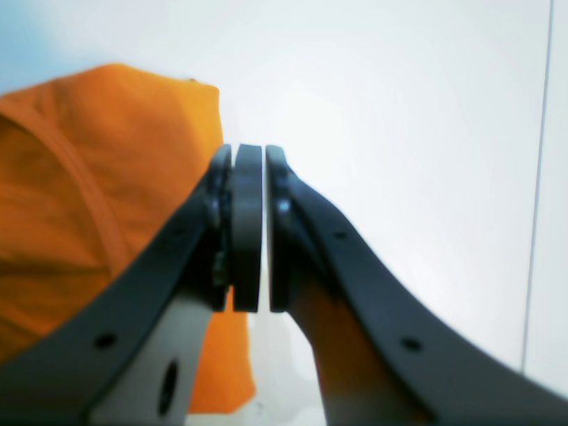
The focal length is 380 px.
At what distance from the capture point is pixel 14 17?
19.9cm

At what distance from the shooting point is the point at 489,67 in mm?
218

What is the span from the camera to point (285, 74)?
0.210m

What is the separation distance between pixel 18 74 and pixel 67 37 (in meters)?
0.034

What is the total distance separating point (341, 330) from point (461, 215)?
17.1 centimetres

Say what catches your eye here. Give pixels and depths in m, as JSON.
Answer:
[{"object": "t-shirt", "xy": [6, 220], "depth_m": 0.169}]

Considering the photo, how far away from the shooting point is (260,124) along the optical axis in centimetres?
20.8

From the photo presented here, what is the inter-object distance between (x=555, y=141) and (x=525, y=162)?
0.021 metres

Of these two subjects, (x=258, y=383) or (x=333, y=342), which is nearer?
(x=333, y=342)

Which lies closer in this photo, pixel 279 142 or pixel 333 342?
pixel 333 342

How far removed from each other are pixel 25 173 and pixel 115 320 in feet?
0.506

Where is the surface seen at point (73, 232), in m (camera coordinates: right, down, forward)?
(-0.098, 0.009, 0.170)

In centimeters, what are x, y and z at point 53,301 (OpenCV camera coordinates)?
(-10.9, 4.2, 17.3)

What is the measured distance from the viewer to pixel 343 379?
0.073 m

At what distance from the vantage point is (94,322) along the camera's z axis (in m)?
0.059

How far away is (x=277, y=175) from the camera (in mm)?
97

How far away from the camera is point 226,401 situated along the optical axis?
20.0 cm

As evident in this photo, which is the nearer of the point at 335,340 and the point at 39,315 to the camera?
the point at 335,340
